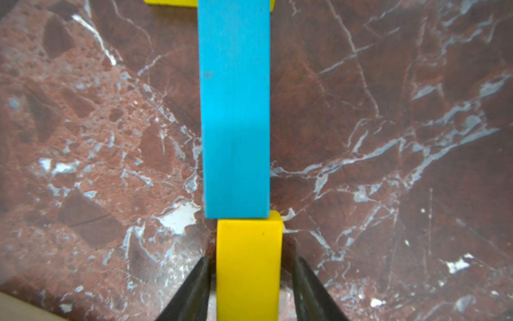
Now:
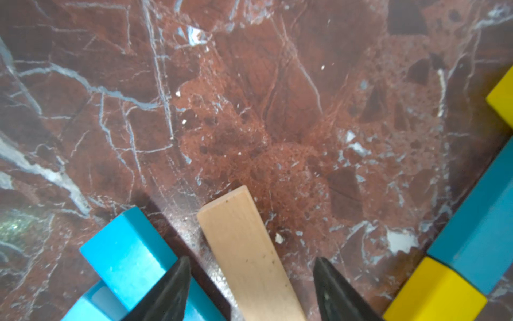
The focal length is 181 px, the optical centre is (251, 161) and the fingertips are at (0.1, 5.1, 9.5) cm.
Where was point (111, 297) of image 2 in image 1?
out of view
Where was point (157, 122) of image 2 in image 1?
out of view
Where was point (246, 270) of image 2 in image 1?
out of view
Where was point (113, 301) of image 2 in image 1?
out of view
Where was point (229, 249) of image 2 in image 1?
out of view
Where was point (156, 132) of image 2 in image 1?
out of view
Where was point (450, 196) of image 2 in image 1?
[192, 133]
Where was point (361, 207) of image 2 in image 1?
[115, 219]
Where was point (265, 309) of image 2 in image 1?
out of view
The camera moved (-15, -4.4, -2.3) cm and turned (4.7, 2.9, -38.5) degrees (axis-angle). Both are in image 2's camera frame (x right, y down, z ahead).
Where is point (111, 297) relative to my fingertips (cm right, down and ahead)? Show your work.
In image 1: out of view, so can't triangulate
Depth by eye ~ 10.2 cm
Right of the camera ~ -7.9 cm
Down from the camera ~ 7.2 cm
From the fingertips = (right, down, depth) - fingertips = (-7.9, 7.2, 10.2) - (0.1, 5.1, 9.5) = (-8.0, 2.1, 0.7) cm
Would the fingertips close on that exact spot? no
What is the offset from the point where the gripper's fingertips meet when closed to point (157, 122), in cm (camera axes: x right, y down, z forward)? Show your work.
In image 1: out of view, so can't triangulate
Depth by eye ~ 10.7 cm
Right of the camera ~ -5.5 cm
Down from the camera ~ -2.1 cm
From the fingertips = (right, down, depth) - fingertips = (-5.5, -2.1, 10.7) - (0.1, 5.1, 9.5) = (-5.6, -7.2, 1.2) cm
Would the fingertips close on that exact spot? no
